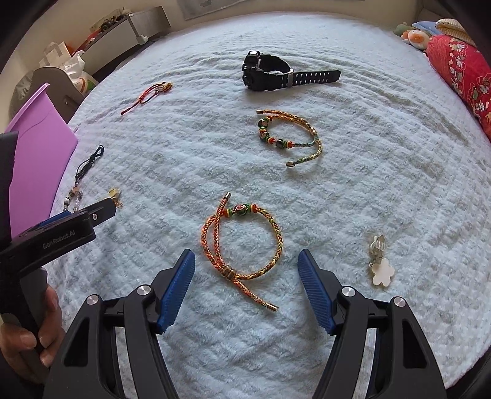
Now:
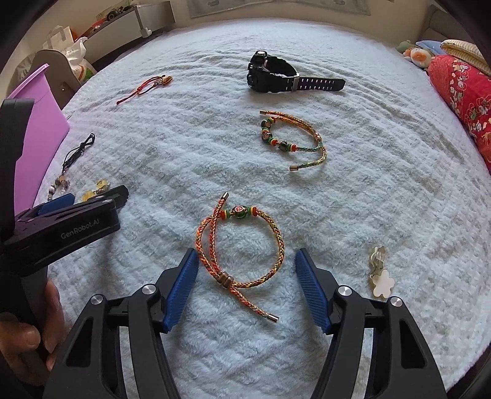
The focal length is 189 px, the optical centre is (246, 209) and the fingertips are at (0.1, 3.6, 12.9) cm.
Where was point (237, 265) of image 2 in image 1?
[239, 259]
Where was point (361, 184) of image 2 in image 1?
[358, 174]
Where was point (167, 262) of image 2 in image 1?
[174, 259]
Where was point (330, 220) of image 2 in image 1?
[328, 211]
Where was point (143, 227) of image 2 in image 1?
[154, 229]
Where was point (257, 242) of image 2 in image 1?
[257, 236]
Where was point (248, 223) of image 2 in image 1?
[249, 219]
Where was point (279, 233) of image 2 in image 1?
[277, 227]
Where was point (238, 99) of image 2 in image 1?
[236, 101]
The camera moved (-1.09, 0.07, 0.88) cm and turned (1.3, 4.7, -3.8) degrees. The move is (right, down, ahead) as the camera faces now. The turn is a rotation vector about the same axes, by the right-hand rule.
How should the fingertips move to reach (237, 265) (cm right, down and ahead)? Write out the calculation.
In image 1: (239, 259)
Lens distortion: small
Without the rotation = (239, 259) rotated by (-1.3, -4.7, 3.8) degrees = (220, 263)
Parallax in x = 220 - 237 = -17 px
Pixels from centre = 220 - 246 = -26 px
Depth = (focal length * move right - pixels from centre * move ahead) / parallax = (189 * (-1.09) - (-26) * 0.88) / (-17) = (-206.01 - (-22.88)) / (-17) = -183.13 / (-17) = 10.8 cm
Right of the camera = (x - centre x) * depth / focal length = (237 - 246) * 10.8 / 189 = -0.5 cm
Down from the camera = (y - centre y) * depth / focal length = (265 - 209) * 10.8 / 189 = 3.2 cm
From the fingertips = (right, down, depth) - fingertips = (-0.5, 3.2, 10.8) - (0.1, 3.6, 12.9) = (-0.6, -0.4, -2.1) cm
Between the fingers? yes
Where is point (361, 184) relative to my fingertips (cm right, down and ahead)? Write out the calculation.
In image 1: (358, 174)
Lens distortion: significant, but it mostly cancels in the depth
Without the rotation = (358, 174) rotated by (-1.3, -4.7, 3.8) degrees = (339, 186)
Parallax in x = 339 - 361 = -22 px
Pixels from centre = 339 - 246 = 93 px
Depth = (focal length * move right - pixels from centre * move ahead) / parallax = (189 * (-1.09) - 93 * 0.88) / (-22) = (-206.01 - 81.84) / (-22) = -287.85 / (-22) = 13.1 cm
Right of the camera: about 9.2 cm
Down from the camera: about -2.0 cm
From the fingertips = (right, down, depth) - fingertips = (9.2, -2.0, 13.1) - (0.1, 3.6, 12.9) = (9.1, -5.6, 0.2) cm
Between the fingers? no
